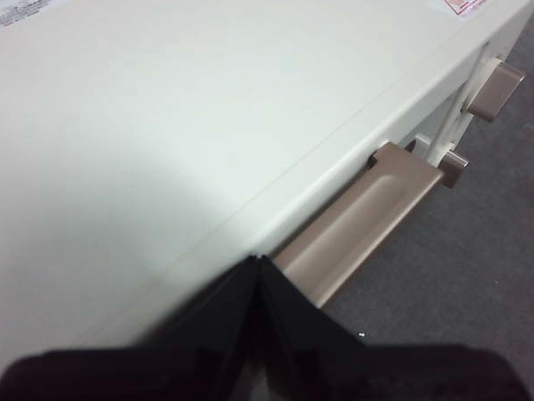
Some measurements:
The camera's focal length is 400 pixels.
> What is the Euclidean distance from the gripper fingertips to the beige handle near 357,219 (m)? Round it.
Around 0.05 m
